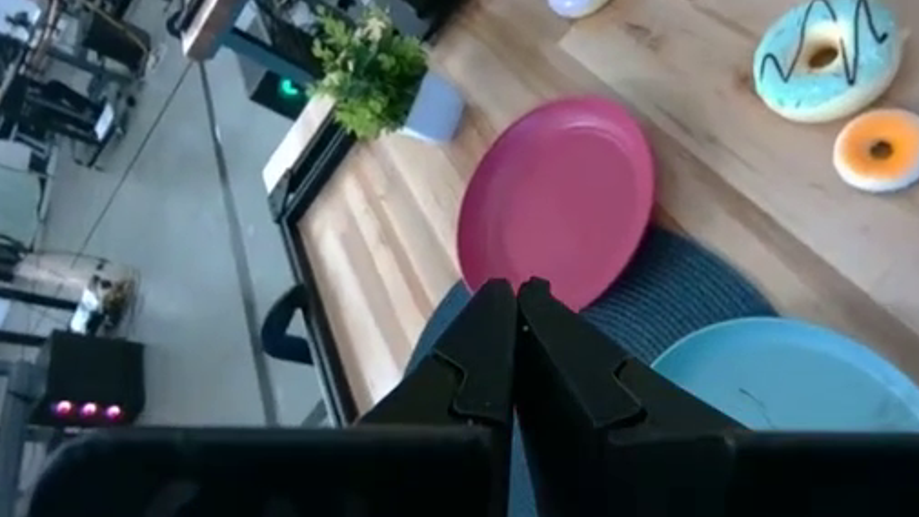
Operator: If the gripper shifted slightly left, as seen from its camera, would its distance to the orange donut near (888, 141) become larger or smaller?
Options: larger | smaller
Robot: larger
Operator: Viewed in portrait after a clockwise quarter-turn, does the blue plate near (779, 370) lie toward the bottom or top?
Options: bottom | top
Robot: bottom
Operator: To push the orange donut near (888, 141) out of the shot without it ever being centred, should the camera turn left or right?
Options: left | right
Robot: left
